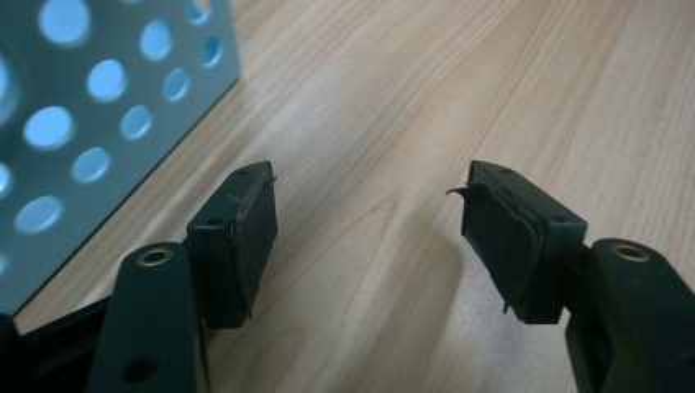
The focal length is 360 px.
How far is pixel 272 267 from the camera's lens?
101 millimetres

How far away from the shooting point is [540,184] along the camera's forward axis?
0.122 metres

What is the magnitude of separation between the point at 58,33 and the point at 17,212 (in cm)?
3.8

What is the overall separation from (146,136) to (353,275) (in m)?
0.069

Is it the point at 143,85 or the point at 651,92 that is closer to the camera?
the point at 143,85

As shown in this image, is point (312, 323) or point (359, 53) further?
point (359, 53)

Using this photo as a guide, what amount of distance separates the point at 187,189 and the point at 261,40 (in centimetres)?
6.7

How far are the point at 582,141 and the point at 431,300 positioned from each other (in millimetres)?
86

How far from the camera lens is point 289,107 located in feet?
0.409

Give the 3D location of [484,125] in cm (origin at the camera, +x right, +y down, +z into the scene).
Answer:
(5.0, -2.6, 13.0)

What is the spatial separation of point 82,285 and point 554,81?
177 millimetres

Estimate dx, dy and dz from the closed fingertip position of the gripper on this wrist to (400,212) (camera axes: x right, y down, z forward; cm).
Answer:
(1.2, 0.9, 0.5)

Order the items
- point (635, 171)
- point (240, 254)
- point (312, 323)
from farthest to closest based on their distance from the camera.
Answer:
1. point (635, 171)
2. point (312, 323)
3. point (240, 254)

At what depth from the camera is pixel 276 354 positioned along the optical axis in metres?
0.092

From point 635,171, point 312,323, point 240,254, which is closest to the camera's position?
point 240,254

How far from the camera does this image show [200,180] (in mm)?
110

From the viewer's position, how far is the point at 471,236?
10.4cm

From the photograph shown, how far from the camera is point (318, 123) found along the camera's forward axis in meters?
0.123

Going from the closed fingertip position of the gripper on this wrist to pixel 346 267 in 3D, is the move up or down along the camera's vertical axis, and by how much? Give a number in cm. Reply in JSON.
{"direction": "down", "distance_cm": 2.5}

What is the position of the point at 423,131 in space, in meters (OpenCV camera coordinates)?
(0.027, -0.023, 0.126)

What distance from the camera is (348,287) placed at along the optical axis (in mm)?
101

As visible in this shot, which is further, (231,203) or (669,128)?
(669,128)

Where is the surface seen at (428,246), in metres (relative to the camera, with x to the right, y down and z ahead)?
(0.025, 0.015, 0.109)

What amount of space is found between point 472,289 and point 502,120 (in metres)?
0.066

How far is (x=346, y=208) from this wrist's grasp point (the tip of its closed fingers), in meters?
0.010

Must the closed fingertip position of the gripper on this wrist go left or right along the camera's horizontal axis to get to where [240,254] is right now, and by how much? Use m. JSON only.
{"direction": "left", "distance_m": 0.026}

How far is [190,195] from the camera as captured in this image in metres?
0.107
